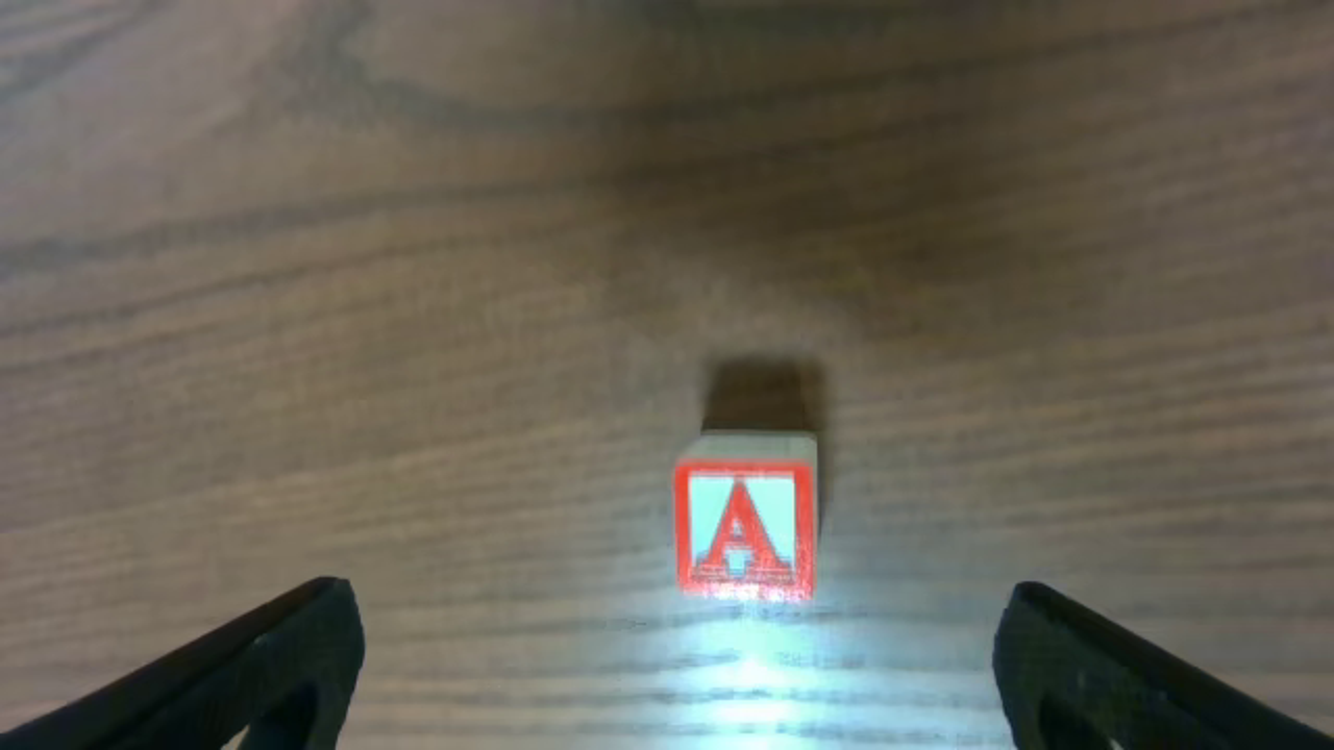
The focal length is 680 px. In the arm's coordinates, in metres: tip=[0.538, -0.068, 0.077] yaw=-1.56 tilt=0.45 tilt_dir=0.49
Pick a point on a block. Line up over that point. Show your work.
Block: pixel (749, 530)
Going straight down, the gripper lands at: (719, 518)
Error right in the image ≈ 0.007 m
Error up in the image ≈ -0.002 m
Image right, in the arm's axes = (cos(yaw), sin(yaw)) = (cos(-1.56), sin(-1.56)) = (0.011, -1.000)
Image up, in the arm's axes = (-sin(yaw), cos(yaw)) = (1.000, 0.011)
Move = error right * image right + error up * image up = 0.007 * (0.011, -1.000) + (-0.002) * (1.000, 0.011) = (-0.002, -0.007) m
Target = tip + move = (0.538, -0.068) + (-0.002, -0.007) = (0.536, -0.075) m
Distance to move = sqrt((-0.002)^2 + (-0.007)^2) = 0.007 m
Lined up to begin with (within 0.02 m)? 0.007 < 0.02, so yes
